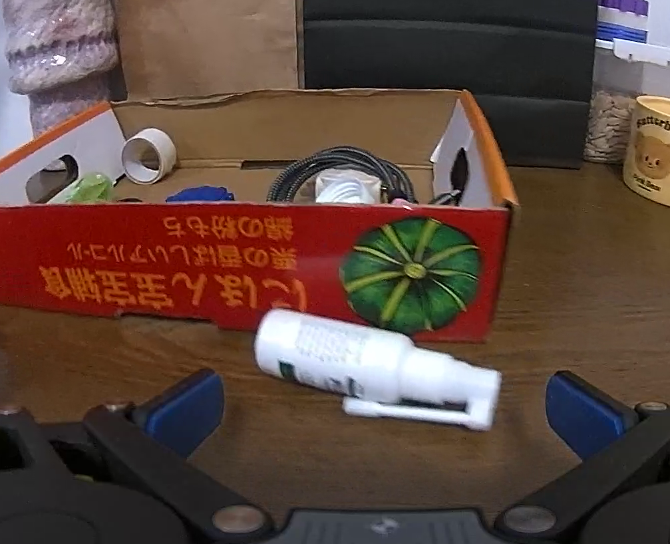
Which is the more distant of pixel (246, 177) and pixel (311, 266)? Answer in JSON.
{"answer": "pixel (246, 177)"}
Which is the more distant of pixel (607, 509) and pixel (663, 325)? Answer in JSON.
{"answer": "pixel (663, 325)"}
From where this photo was taken, how far away is pixel (578, 58)? Use cm. Answer in JSON.
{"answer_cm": 36.1}
How much distance separates the camera from pixel (627, 134)? Use cm. Answer in JSON.
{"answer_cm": 40.1}
